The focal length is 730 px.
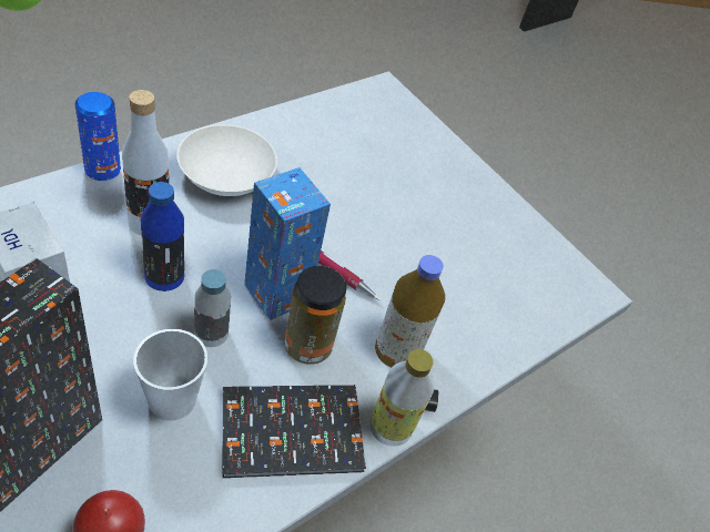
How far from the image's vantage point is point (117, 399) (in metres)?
0.912

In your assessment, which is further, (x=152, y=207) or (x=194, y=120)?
(x=194, y=120)

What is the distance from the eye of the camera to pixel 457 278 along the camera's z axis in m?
1.136

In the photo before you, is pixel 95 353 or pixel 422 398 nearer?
pixel 422 398

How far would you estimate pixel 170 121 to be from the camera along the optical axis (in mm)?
2441

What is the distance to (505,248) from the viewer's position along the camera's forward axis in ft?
3.924

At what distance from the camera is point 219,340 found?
3.204 feet

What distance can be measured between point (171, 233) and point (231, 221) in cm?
19.7

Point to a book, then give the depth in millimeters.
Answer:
[291,430], 912 millimeters

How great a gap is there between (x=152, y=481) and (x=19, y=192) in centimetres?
50.4

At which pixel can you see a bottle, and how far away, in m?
[212, 308], 0.918 m

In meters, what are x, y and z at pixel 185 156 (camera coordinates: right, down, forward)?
(-0.267, -0.173, 1.164)

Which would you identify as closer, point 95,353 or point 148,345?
point 148,345

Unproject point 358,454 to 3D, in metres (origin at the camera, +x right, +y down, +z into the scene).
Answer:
(0.005, 0.234, 0.906)

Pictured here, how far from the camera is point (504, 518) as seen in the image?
1751mm

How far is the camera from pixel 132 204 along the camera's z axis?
1038 mm

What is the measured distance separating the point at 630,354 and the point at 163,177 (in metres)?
1.611

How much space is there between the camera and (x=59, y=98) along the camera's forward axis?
7.938 feet

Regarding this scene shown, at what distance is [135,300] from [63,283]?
0.317 metres
